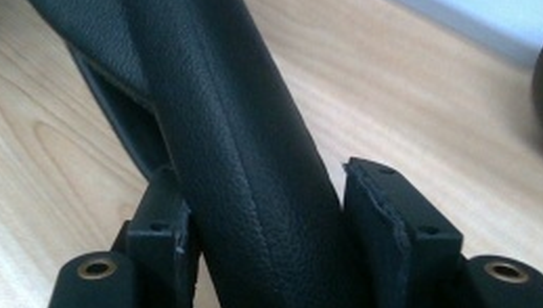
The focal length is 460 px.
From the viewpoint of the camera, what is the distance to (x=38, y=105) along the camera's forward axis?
195 millimetres

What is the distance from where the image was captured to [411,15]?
24.2 cm

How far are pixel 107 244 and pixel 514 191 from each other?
156 mm

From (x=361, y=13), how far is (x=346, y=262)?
0.604ft

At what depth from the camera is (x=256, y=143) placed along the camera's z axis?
0.278 ft

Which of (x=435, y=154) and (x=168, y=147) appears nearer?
(x=168, y=147)

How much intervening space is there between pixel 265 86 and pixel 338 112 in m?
0.12

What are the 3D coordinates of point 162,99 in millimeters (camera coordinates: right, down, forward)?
(-22, -11, 92)

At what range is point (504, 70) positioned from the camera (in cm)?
22.3

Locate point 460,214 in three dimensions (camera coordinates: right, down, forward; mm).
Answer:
(71, 23, 178)

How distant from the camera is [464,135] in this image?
0.20 meters

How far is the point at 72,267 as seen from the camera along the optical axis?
6.8 cm

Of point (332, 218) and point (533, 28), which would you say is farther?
point (533, 28)

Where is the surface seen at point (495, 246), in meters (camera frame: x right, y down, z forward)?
(0.081, 0.034, 0.171)

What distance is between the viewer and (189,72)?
90 millimetres

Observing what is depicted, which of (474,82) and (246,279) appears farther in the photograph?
(474,82)

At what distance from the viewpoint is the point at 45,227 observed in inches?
6.40

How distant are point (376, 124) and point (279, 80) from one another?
110 millimetres

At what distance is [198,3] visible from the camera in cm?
9.5

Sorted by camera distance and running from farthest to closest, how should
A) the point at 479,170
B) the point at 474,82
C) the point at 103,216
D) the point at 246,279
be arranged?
the point at 474,82, the point at 479,170, the point at 103,216, the point at 246,279

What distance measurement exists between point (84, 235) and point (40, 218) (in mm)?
19

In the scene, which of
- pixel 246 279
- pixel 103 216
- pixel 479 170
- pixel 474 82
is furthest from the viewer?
pixel 474 82

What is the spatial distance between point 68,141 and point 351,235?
13.8 cm
